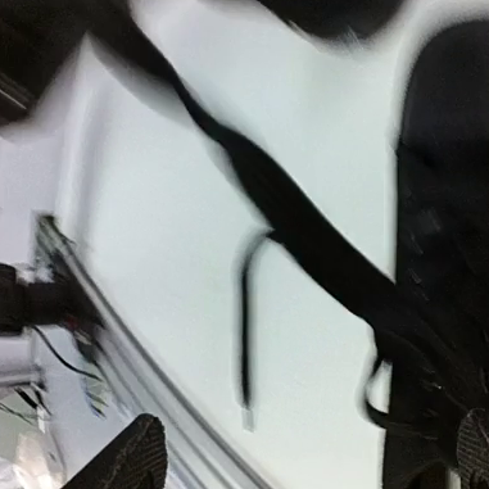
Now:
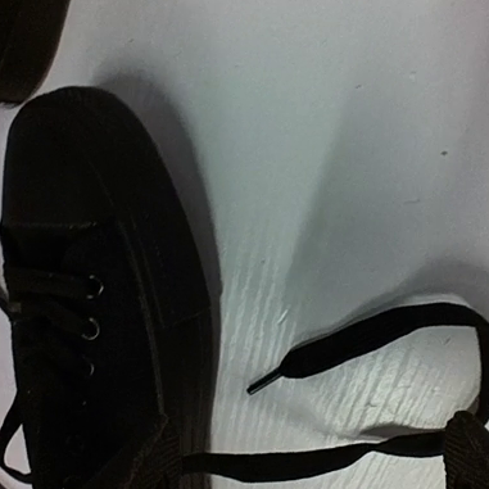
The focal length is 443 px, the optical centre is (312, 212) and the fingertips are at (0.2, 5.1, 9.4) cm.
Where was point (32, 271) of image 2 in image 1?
[464, 182]
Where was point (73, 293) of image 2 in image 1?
out of view
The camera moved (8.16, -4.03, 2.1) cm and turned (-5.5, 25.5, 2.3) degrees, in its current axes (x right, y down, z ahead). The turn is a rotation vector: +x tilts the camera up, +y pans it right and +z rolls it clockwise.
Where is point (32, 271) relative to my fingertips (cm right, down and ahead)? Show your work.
In image 1: (464, 182)
Lens distortion: too large to triangulate
Estimated depth: about 13.8 cm
Right of the camera: about -10.2 cm
Down from the camera: about 2.1 cm
From the fingertips = (right, down, depth) - fingertips = (-10.2, 2.1, 13.8) - (0.2, 5.1, 9.4) = (-10.4, -3.0, 4.4) cm
Between the fingers? no
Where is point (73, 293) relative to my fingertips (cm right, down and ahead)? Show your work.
In image 1: out of view, so can't triangulate
Estimated depth: about 13.6 cm
Right of the camera: about -8.2 cm
Down from the camera: about 2.8 cm
From the fingertips = (right, down, depth) - fingertips = (-8.2, 2.8, 13.6) - (0.2, 5.1, 9.4) = (-8.4, -2.3, 4.2) cm
Between the fingers? no
